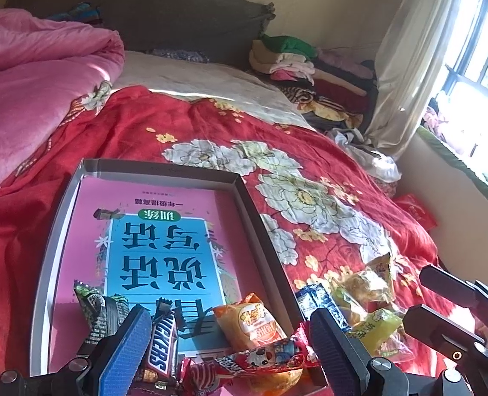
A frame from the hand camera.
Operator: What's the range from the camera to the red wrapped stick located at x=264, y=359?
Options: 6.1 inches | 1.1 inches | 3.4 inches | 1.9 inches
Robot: 6.1 inches
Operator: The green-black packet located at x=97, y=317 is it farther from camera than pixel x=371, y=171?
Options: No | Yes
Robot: No
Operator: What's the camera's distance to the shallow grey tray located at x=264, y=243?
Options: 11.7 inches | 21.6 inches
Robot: 11.7 inches
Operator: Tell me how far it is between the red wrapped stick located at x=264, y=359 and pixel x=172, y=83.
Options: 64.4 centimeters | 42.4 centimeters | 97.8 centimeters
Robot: 97.8 centimeters
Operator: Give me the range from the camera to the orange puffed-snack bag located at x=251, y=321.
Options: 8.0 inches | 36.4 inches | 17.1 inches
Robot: 8.0 inches
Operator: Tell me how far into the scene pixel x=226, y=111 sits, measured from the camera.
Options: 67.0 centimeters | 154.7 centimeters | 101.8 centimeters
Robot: 67.0 centimeters
